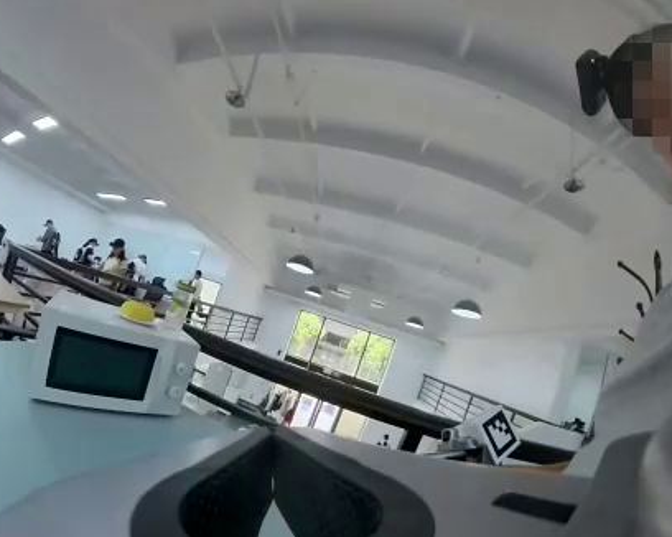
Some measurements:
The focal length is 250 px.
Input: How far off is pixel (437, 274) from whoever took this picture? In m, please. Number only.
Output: 6.05
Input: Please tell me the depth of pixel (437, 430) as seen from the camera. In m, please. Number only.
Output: 0.76
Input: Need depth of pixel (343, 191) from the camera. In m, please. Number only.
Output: 4.72
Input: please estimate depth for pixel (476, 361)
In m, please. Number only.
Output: 5.89
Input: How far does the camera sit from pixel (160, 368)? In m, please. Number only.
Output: 0.52
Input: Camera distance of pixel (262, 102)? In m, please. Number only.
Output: 2.99
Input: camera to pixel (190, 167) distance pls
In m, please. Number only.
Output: 2.98
